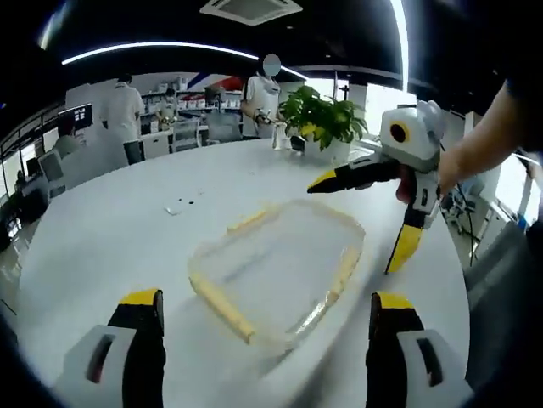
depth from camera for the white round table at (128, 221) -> 0.29 m
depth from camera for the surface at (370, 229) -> 0.33 m
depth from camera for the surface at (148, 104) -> 3.32 m
